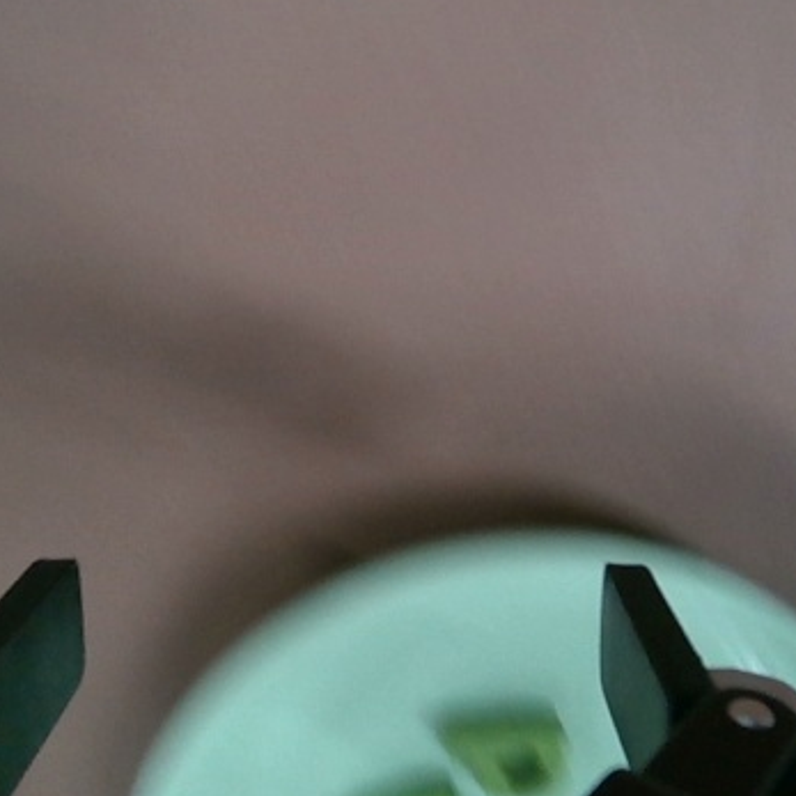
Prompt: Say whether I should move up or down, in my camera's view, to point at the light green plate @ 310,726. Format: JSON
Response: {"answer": "down"}

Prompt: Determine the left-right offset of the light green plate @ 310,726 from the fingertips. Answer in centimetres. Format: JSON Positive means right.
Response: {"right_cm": -1.2}

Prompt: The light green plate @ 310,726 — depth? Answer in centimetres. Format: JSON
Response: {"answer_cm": 22.8}

